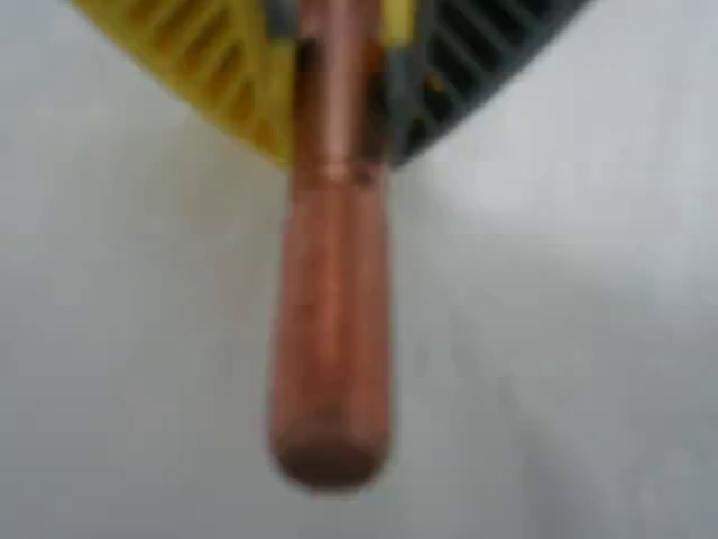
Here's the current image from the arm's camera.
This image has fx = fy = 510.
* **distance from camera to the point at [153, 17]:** 2.9 inches
